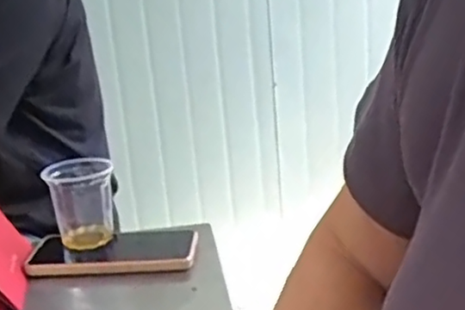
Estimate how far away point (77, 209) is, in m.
0.648
